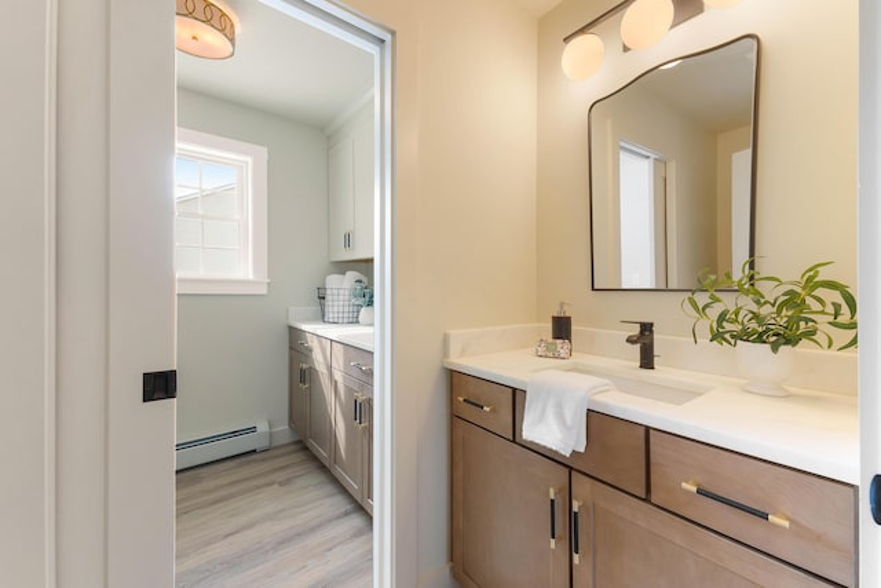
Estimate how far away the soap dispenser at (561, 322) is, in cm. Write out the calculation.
Edges: (562, 301), (562, 340)
Actual span ≈ 16.2 cm
Span in the image = 340 − 301 = 39 px
Focal length ≈ 360 px
Depth = focal length × actual span ÷ span in the image = 360 × 16.2 ÷ 39 = 149.5 cm
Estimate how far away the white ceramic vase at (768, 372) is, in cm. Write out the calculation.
Edges: (735, 359), (794, 359)
Actual span ≈ 15.5 cm
Span in the image = 794 − 735 = 59 px
Depth = focal length × actual span ÷ span in the image = 360 × 15.5 ÷ 59 = 94.6 cm
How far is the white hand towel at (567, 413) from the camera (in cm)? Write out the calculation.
Edges: (577, 372), (547, 448)
Actual span ≈ 21.8 cm
Span in the image = √((577 − 547)² + (448 − 372)²) = 82 px
Depth = focal length × actual span ÷ span in the image = 360 × 21.8 ÷ 82 = 95.7 cm
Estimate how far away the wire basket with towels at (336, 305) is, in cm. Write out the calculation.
Edges: (319, 305), (361, 305)
Actual span ≈ 31.5 cm
Span in the image = 361 − 319 = 42 px
Depth = focal length × actual span ÷ span in the image = 360 × 31.5 ÷ 42 = 270.0 cm
